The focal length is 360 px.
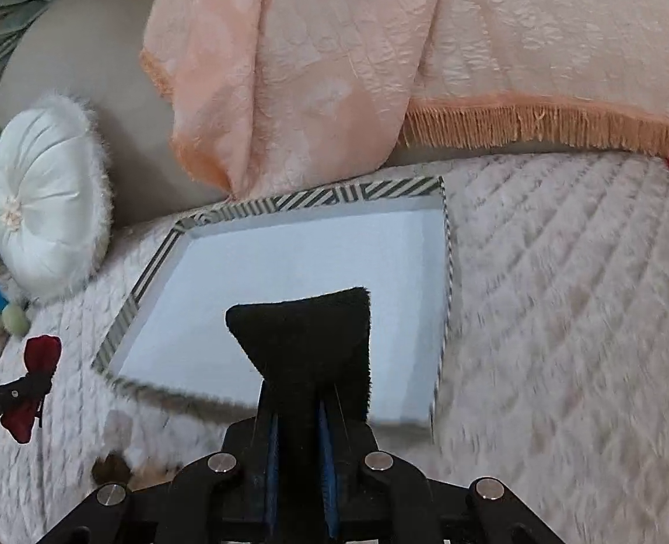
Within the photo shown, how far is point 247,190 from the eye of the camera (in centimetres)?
48.1

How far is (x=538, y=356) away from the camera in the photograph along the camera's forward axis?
0.212 meters

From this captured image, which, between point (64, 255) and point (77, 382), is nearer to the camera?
point (77, 382)

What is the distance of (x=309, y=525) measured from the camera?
0.094 meters

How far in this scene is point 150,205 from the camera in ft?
1.979

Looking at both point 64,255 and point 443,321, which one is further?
point 64,255

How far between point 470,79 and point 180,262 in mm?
399

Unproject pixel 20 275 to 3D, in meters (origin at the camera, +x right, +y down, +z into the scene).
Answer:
(-0.588, -0.007, 0.488)

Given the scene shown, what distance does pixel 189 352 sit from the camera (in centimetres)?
31.5

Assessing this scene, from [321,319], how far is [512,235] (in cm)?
25.3

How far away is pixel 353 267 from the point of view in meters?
0.324

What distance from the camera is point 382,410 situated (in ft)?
0.733

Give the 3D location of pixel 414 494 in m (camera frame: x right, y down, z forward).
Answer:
(0.018, 0.046, 0.064)

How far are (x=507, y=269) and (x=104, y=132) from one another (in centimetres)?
63.1

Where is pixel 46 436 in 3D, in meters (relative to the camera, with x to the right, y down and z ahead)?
(-0.340, 0.194, 0.294)

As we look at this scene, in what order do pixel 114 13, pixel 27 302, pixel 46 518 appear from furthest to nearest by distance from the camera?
pixel 27 302 > pixel 114 13 > pixel 46 518

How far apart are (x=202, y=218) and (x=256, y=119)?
0.143 m

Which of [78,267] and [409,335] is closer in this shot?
[409,335]

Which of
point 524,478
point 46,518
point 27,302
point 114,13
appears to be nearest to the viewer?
point 524,478

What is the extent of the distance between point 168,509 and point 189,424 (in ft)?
0.780

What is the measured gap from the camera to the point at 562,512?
139 mm

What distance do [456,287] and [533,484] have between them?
15.9 cm

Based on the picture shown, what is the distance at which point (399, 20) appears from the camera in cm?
28.4
